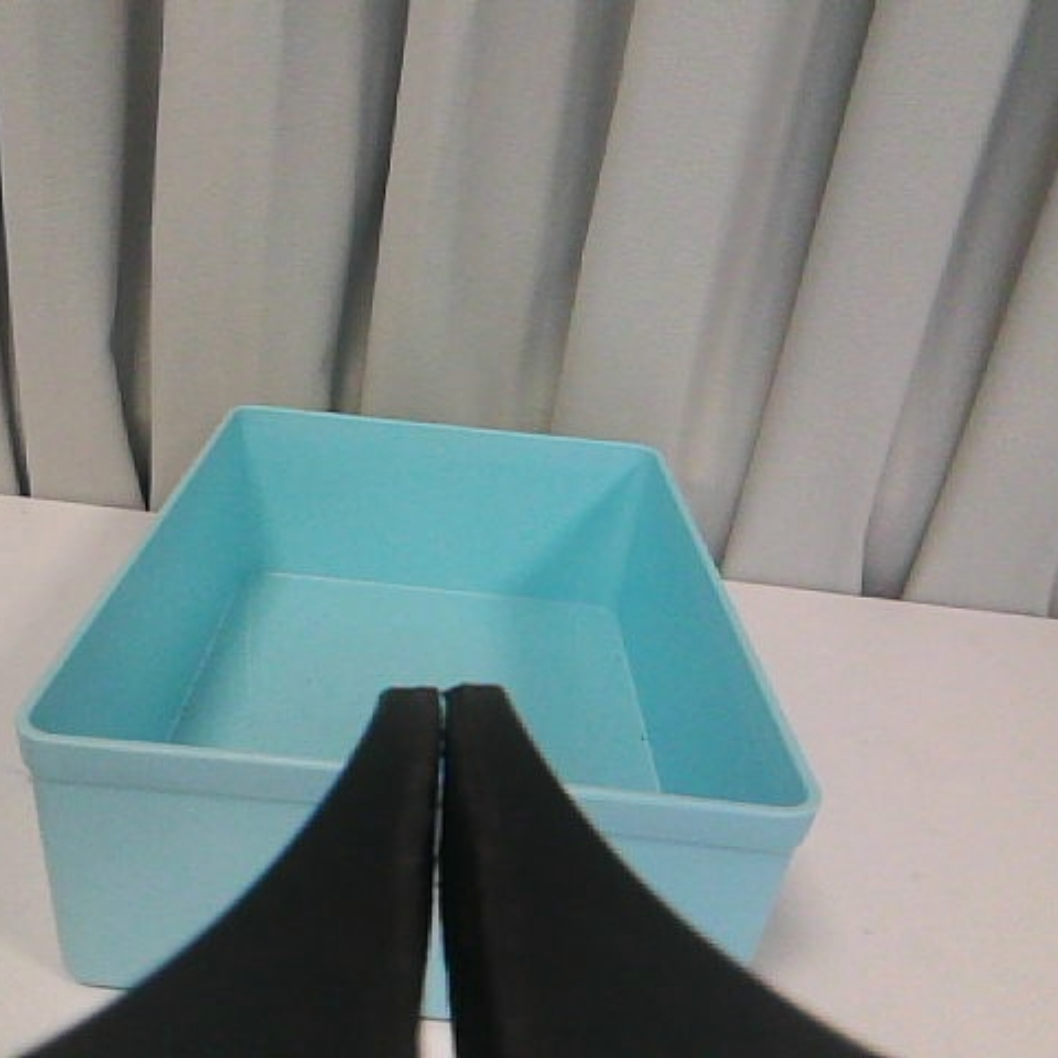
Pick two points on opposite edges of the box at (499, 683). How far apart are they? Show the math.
Physical size ≈ 24.6 cm
Endpoints: (28, 705), (761, 672)
Apparent size = √((761 − 28)² + (705 − 672)²) = 734 px
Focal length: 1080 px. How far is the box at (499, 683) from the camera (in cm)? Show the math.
Depth = focal length × physical size ÷ apparent size = 1080 × 24.6 ÷ 734 = 36.2 cm
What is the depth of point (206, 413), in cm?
65.0
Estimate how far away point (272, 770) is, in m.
0.32
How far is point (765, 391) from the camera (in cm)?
65.3
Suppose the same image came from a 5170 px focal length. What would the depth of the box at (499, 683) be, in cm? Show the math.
Depth = focal length × physical size ÷ apparent size = 5170 × 24.6 ÷ 734 = 173.3 cm
